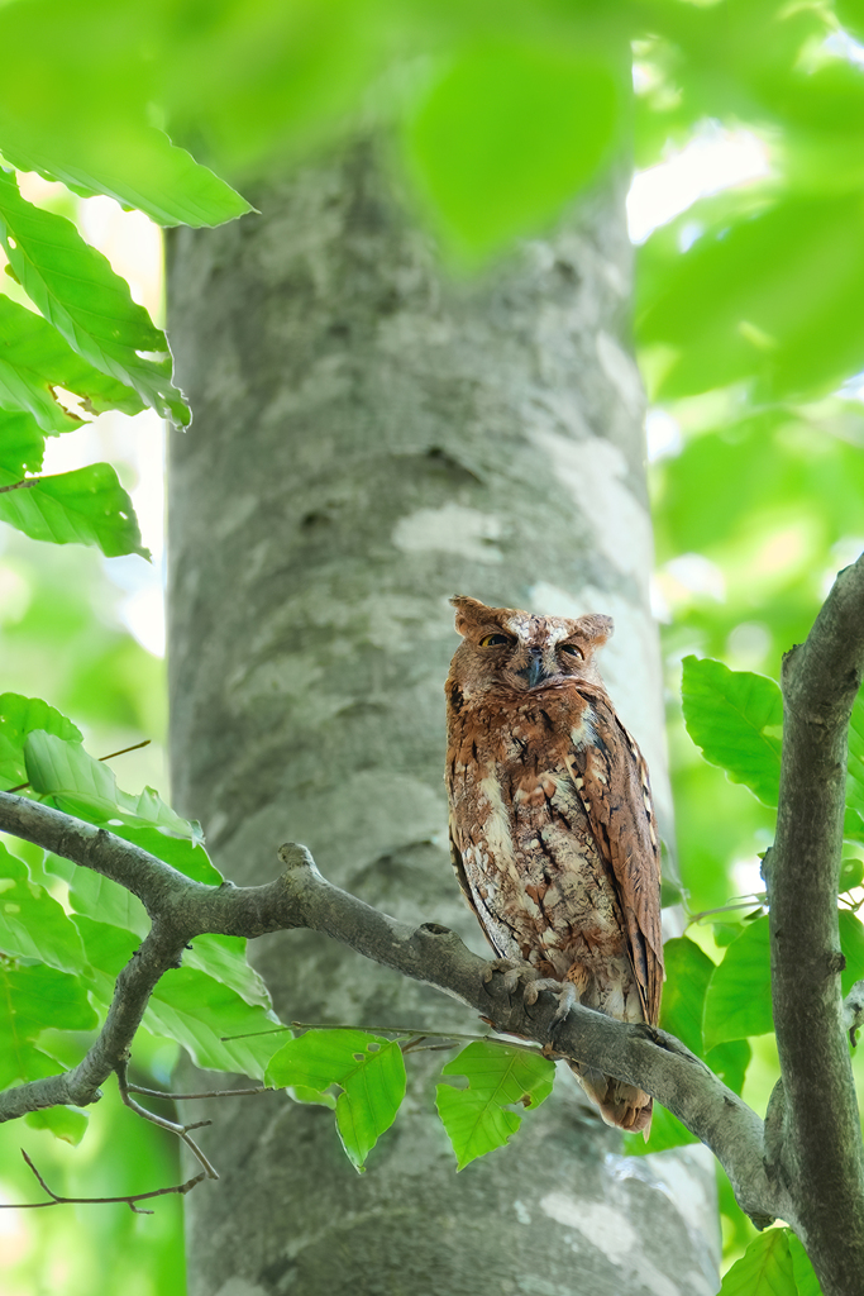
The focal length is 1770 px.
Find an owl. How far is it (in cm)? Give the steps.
Position in the image: (554, 823)
Edge pixels: (504, 609), (633, 1130)
Span in pixels = √((633 - 504)² + (1130 - 609)²) = 537 px
Physical span ≈ 23.4 cm
Depth = focal length · physical span / span in pixels = 1770 · 23.4 / 537 = 77.1 cm
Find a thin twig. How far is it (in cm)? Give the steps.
Position in the image: (410, 1032)
Edge pixels: (235, 1037), (539, 1049)
Span in pixels = √((539 - 235)² + (1049 - 1037)²) = 304 px
Physical span ≈ 10.4 cm
Depth = focal length · physical span / span in pixels = 1770 · 10.4 / 304 = 60.6 cm
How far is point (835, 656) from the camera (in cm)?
52.5
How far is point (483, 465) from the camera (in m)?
0.855
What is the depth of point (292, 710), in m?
0.799
